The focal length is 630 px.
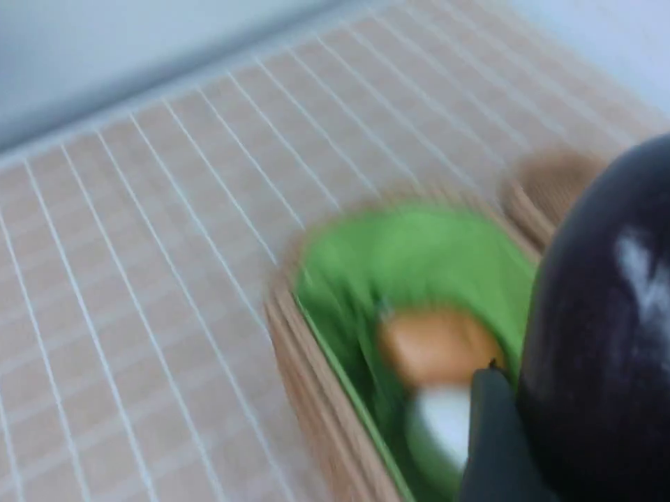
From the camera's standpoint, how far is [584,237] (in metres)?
0.095

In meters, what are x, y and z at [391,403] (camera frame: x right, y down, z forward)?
(0.036, 0.098, 0.403)

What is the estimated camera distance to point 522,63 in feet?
2.353

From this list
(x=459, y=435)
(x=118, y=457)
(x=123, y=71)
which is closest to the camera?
(x=459, y=435)

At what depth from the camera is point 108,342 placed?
549 mm

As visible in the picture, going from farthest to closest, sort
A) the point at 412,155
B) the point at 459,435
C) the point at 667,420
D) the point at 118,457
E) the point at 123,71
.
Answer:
1. the point at 123,71
2. the point at 412,155
3. the point at 118,457
4. the point at 459,435
5. the point at 667,420

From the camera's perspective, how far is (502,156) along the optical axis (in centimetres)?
62.3

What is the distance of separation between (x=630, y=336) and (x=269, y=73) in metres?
0.728

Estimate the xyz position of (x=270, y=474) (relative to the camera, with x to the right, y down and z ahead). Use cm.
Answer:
(-4.6, 16.1, 45.6)

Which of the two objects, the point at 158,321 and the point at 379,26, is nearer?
the point at 158,321

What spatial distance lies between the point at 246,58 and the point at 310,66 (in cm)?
8.6

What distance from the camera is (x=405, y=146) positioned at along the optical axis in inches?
25.62

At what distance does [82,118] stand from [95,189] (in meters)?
0.139

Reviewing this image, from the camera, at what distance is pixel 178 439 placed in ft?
1.586

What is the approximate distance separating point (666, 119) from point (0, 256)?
0.664m

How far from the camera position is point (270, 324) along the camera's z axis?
39.4cm

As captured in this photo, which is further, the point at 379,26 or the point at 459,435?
the point at 379,26

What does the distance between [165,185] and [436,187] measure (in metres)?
0.279

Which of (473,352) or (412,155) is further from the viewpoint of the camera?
(412,155)

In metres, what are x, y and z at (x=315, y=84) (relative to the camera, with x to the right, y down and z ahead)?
(-0.022, -0.194, 0.742)

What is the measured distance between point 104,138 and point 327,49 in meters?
0.280

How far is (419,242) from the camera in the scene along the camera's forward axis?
43.3cm

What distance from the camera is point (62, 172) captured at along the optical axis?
0.697 m
